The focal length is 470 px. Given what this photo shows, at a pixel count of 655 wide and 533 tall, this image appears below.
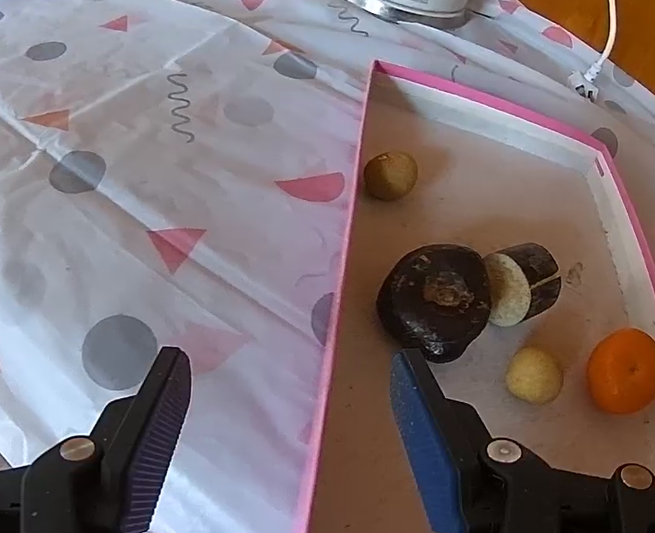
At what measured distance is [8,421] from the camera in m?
0.16

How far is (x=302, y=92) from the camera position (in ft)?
0.96

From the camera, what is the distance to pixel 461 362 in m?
0.20

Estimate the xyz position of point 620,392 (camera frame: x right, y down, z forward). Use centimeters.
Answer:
(13.4, 5.9, 18.0)

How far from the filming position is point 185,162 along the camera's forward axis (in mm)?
232

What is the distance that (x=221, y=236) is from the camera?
21.0 centimetres

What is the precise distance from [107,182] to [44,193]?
0.110ft

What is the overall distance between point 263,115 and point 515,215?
0.16m

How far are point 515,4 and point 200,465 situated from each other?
536 mm

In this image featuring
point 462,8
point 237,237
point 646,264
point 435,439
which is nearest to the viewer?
point 435,439

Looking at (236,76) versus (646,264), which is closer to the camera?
(646,264)

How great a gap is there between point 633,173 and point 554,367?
0.27 metres

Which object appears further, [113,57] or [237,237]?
[113,57]

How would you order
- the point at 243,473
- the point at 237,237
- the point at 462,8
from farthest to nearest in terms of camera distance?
1. the point at 462,8
2. the point at 237,237
3. the point at 243,473

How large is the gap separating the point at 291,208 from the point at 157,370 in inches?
5.59

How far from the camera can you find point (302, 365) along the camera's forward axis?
183 mm

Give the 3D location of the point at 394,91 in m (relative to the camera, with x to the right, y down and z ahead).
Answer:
(0.046, -0.113, 0.292)

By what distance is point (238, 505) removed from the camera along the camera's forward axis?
0.15 m

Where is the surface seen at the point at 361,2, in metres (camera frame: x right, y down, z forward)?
(0.038, -0.253, 0.404)

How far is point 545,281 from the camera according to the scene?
0.19 metres

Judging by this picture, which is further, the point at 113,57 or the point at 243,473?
the point at 113,57

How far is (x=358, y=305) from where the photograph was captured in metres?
0.20

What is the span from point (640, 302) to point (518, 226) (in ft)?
0.30
